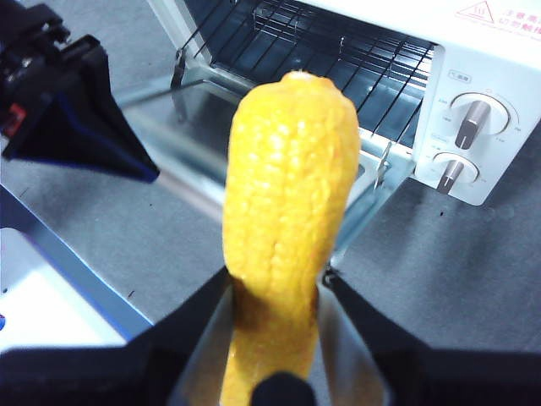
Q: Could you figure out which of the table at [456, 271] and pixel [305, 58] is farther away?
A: pixel [305, 58]
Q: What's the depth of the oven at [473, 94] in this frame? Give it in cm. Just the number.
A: 24
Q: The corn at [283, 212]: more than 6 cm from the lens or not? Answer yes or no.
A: yes
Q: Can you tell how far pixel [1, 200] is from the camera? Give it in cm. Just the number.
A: 51
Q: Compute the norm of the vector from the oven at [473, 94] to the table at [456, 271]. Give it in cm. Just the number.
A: 19
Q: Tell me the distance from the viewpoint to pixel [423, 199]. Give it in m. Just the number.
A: 0.39
